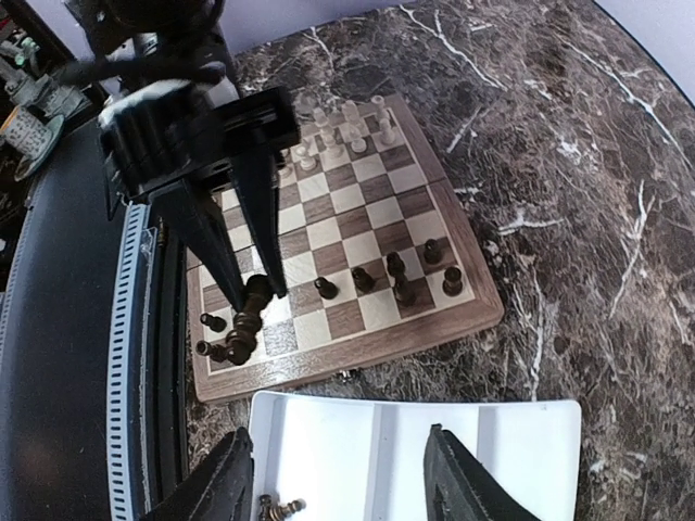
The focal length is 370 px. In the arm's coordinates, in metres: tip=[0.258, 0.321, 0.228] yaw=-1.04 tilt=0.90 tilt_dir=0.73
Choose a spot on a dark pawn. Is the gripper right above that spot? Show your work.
Dark pawn: at (363, 279)
Where the gripper would land: (403, 430)
Offset right in the image ≈ -0.024 m
Offset up in the image ≈ 0.122 m
Image right, in the arm's axes = (cos(yaw), sin(yaw)) = (cos(-1.04), sin(-1.04)) = (0.506, -0.862)
Image up, in the arm's axes = (-sin(yaw), cos(yaw)) = (0.862, 0.506)
Move = offset right × image right + offset up × image up = -0.024 × (0.506, -0.862) + 0.122 × (0.862, 0.506) = (0.093, 0.082) m
New position = tip + move = (0.258, 0.321) + (0.093, 0.082) = (0.351, 0.403) m
Length of the move = √(0.093² + 0.082²) = 0.124 m
Lined up (within 0.02 m)? 0.124 ≥ 0.02, so no
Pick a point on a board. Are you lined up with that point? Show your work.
Board: at (367, 205)
Where the gripper would land: (403, 430)
Offset right in the image ≈ -0.020 m
Offset up in the image ≈ 0.205 m
Image right, in the arm's axes = (cos(yaw), sin(yaw)) = (cos(-1.04), sin(-1.04)) = (0.506, -0.862)
Image up, in the arm's axes = (-sin(yaw), cos(yaw)) = (0.862, 0.506)
Move = offset right × image right + offset up × image up = -0.020 × (0.506, -0.862) + 0.205 × (0.862, 0.506) = (0.167, 0.121) m
New position = tip + move = (0.258, 0.321) + (0.167, 0.121) = (0.425, 0.442) m
Length of the move = √(0.167² + 0.121²) = 0.206 m
Lined up (within 0.02 m)? 0.206 ≥ 0.02, so no
